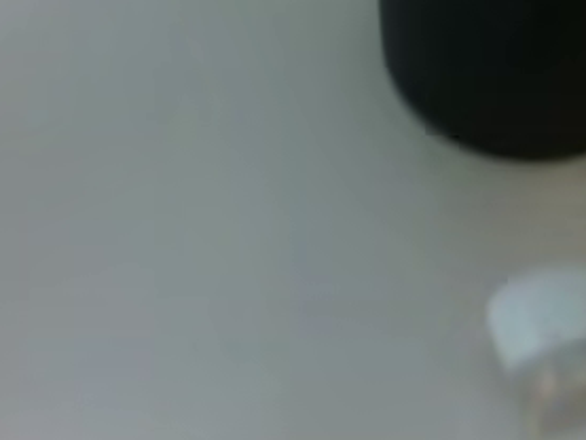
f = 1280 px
<question>Where along the depth axis is the point at (155, 66), counting from the camera?</question>
<answer>35.5 cm.</answer>
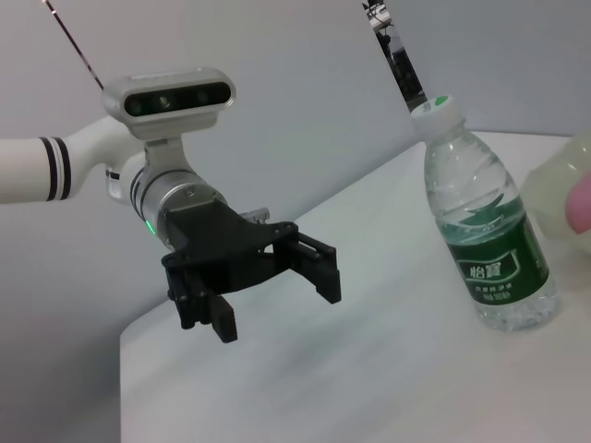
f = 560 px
<question>Where along the depth axis is the bottle at pixel (484, 231), counting from the camera?</question>
<answer>38.8 cm.</answer>
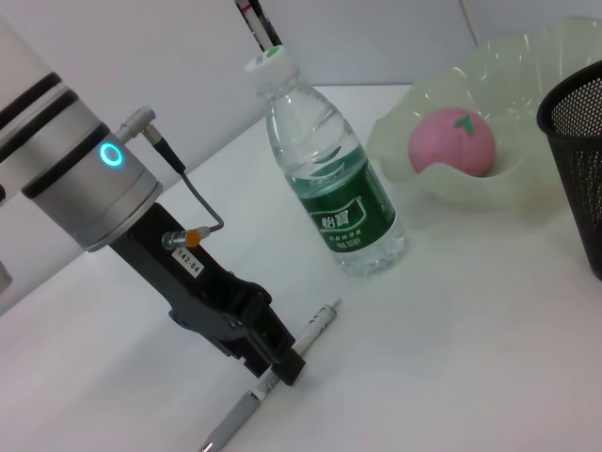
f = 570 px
<question>Where along the depth axis is the bottle at pixel (334, 193), counting from the camera?</question>
<answer>40.4 cm.</answer>
